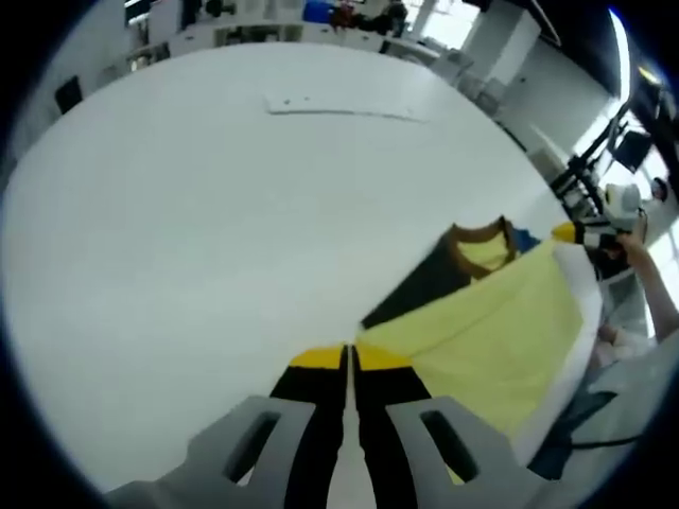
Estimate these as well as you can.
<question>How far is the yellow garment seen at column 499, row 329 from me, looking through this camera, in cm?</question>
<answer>17.8</answer>
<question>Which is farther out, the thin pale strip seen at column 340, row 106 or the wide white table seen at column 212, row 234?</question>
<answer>thin pale strip</answer>
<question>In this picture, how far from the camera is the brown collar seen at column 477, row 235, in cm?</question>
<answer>22.6</answer>
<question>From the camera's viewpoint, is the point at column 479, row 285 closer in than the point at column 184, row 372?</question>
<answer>No</answer>
